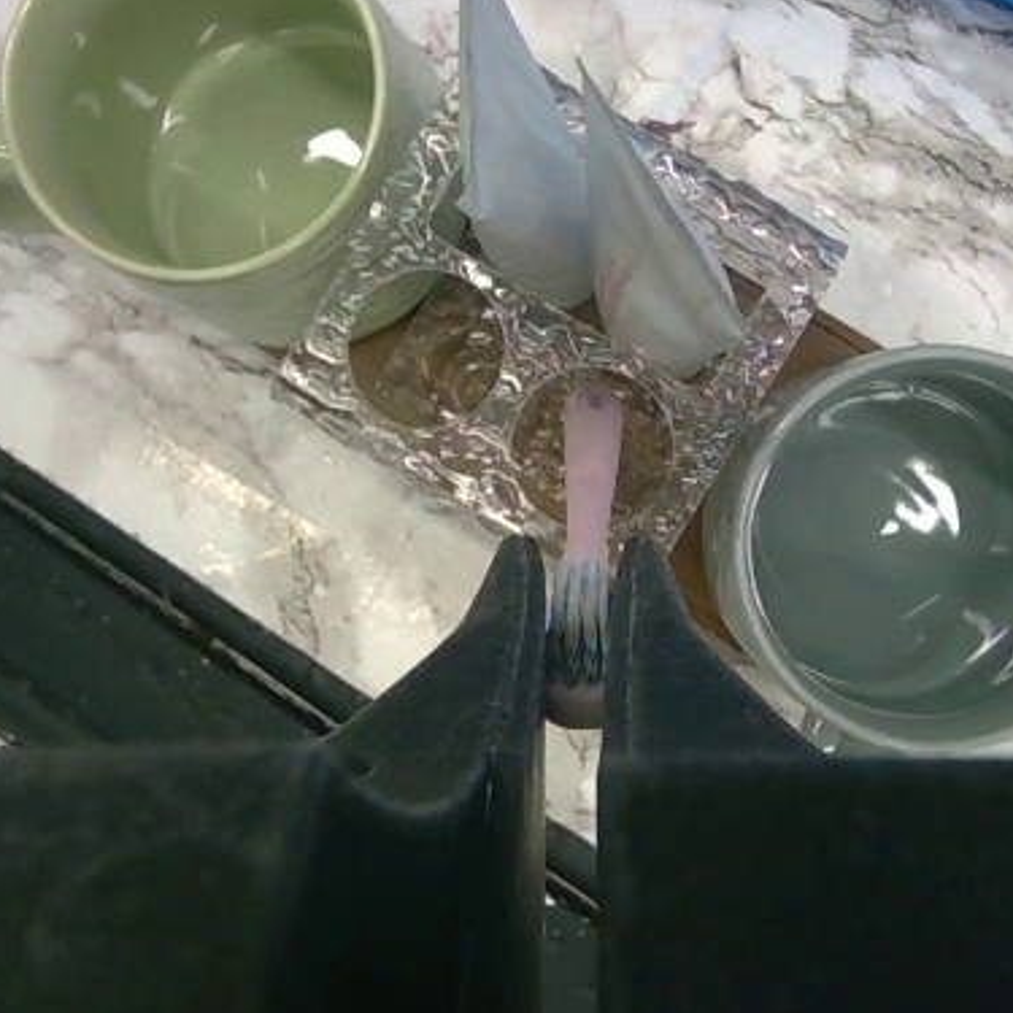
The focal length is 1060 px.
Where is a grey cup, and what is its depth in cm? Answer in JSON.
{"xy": [922, 522], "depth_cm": 31.7}
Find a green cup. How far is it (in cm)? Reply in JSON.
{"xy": [214, 98], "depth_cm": 31.9}
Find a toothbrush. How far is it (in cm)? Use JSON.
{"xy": [568, 665], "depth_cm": 12.4}
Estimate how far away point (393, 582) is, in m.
0.350
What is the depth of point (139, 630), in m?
0.353
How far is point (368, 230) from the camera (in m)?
0.246
